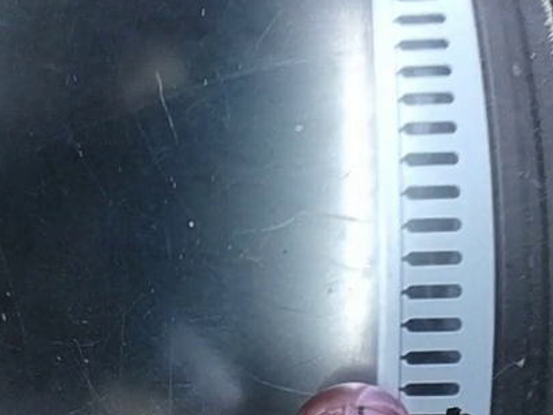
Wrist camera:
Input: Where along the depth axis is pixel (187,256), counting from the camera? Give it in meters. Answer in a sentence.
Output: Seen from the camera, pixel (187,256) lies at a depth of 0.163 m.
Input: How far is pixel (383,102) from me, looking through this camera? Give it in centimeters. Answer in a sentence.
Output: In this image, the depth of pixel (383,102) is roughly 15.4 cm.
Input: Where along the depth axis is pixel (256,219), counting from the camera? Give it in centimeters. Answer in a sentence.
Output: Along the camera's viewing axis, pixel (256,219) is 15.9 cm out.
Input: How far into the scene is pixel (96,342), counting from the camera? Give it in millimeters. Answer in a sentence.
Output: The range from the camera to pixel (96,342) is 168 mm.
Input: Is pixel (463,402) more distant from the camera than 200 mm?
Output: No.
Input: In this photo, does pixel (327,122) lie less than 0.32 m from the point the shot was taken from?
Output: Yes.
